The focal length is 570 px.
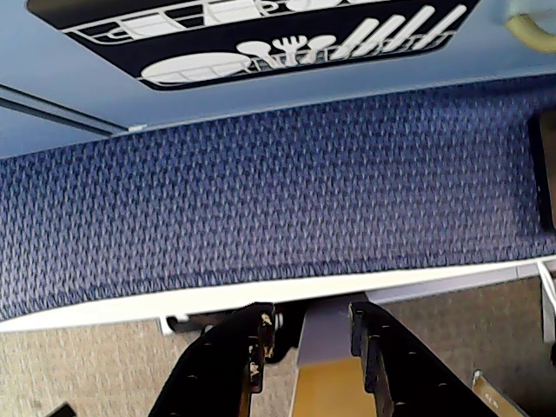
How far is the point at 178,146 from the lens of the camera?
1.060 ft

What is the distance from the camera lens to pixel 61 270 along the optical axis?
32.8 centimetres

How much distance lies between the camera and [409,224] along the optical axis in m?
0.322

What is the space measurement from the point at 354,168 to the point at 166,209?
0.359 ft

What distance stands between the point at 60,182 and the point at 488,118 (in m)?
0.248

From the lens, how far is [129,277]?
0.328 metres

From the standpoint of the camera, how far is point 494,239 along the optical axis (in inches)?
12.64

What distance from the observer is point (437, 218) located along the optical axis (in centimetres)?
32.1

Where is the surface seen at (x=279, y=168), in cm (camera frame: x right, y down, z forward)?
(-1.0, -2.1, 32.2)

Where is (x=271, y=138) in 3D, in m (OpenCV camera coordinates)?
(-0.015, -0.038, 0.321)

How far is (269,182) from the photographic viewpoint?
1.059ft

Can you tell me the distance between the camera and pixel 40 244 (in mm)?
327

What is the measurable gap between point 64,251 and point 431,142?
22.1cm

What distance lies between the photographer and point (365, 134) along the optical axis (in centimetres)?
31.9

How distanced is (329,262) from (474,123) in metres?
0.113

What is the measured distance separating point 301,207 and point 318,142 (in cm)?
3.7

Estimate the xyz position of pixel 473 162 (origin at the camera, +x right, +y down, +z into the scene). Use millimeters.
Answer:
(99, -24, 317)

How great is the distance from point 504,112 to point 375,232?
9.9 cm
